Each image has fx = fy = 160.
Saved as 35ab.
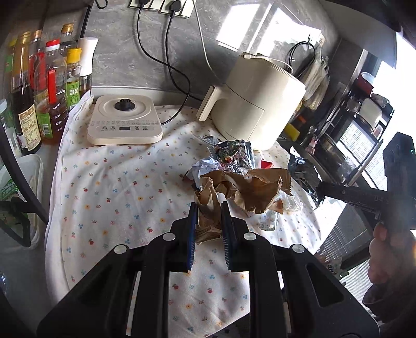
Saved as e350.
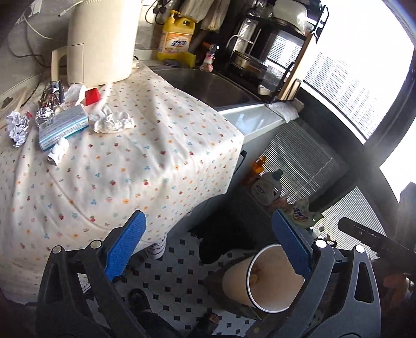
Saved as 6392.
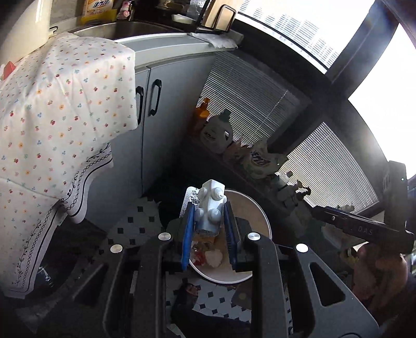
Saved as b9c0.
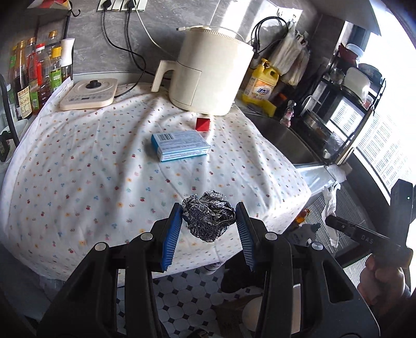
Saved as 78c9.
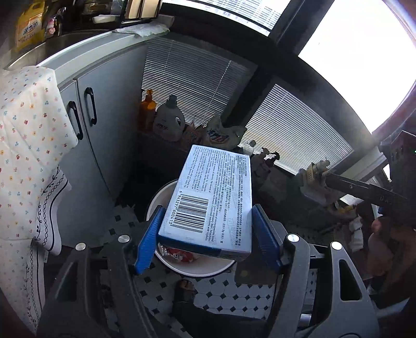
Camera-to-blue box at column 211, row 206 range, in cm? 11.5cm
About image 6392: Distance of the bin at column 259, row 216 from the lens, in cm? 40.9cm
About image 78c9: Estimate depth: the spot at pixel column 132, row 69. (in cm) 42.5cm
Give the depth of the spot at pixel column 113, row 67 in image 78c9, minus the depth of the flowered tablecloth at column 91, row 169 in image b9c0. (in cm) 9.9cm
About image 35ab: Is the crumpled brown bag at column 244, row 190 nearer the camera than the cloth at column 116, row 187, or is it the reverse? the crumpled brown bag
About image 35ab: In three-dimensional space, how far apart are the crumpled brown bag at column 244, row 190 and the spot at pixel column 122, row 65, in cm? 46.9cm
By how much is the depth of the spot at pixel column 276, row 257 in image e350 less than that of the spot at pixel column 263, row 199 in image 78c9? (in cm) 54.1cm
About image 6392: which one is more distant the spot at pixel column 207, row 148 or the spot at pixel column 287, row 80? the spot at pixel column 207, row 148
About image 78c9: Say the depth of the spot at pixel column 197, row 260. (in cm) 46.6cm
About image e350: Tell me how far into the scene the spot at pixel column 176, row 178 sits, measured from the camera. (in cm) 23.7cm
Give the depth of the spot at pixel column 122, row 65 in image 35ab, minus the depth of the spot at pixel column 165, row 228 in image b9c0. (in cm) 26.2cm
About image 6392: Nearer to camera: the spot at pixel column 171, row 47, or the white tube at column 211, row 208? the white tube at column 211, row 208
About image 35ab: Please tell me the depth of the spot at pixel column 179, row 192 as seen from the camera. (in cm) 27.1cm
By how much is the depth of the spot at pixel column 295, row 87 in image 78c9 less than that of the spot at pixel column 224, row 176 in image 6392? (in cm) 38.2cm
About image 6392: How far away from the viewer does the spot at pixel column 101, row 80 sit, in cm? 19.2cm
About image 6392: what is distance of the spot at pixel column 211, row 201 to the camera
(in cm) 12.2cm
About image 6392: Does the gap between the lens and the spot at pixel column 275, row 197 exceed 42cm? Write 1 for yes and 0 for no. 1
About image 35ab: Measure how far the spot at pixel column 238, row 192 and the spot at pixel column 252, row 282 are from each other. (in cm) 9.8cm
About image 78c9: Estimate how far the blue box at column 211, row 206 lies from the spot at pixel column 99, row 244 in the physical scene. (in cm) 97.0cm
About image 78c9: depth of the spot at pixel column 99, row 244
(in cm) 70.2cm
